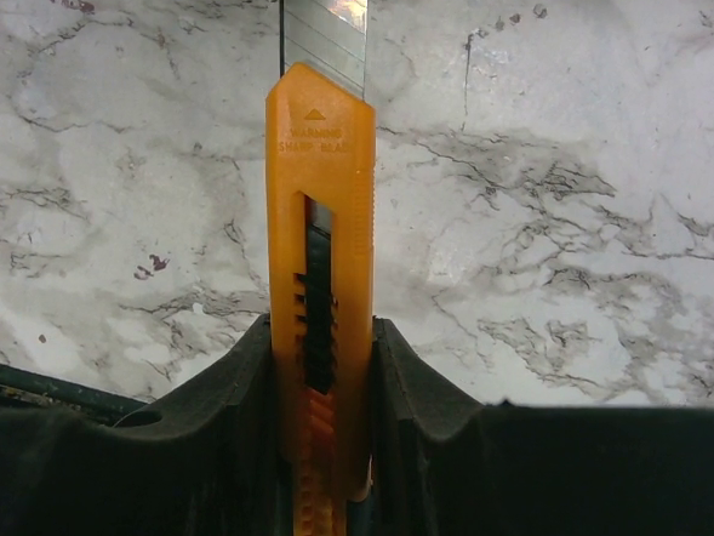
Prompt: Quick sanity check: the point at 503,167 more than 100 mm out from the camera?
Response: yep

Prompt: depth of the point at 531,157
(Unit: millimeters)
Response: 245 mm

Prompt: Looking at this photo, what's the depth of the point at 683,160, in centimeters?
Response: 24.8 cm

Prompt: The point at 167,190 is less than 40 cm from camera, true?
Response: yep

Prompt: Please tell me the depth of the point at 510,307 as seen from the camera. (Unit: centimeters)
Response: 27.4 cm

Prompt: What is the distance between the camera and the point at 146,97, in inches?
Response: 9.0 in

